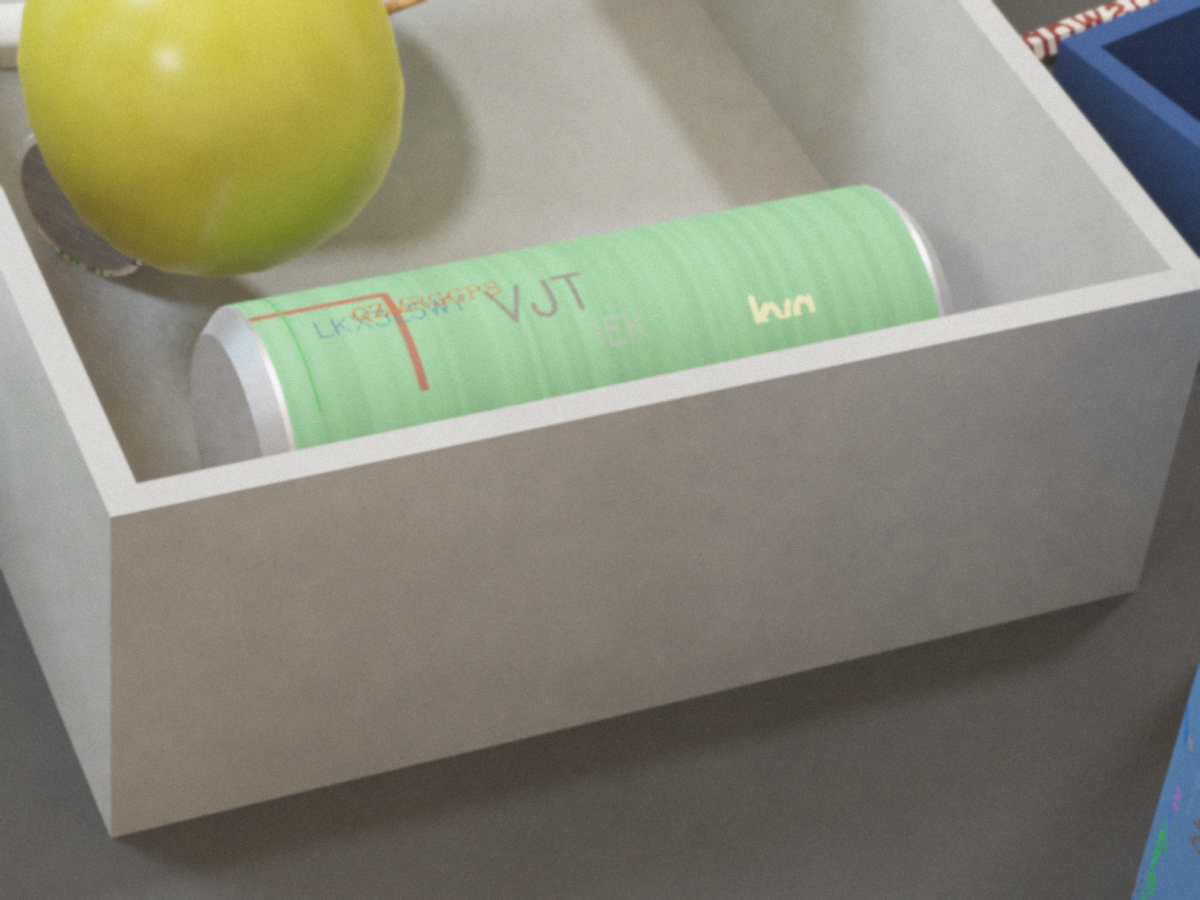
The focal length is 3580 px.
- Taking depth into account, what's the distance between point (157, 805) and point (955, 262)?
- 20 centimeters
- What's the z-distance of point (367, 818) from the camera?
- 61 centimeters
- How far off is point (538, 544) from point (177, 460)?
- 10 centimeters
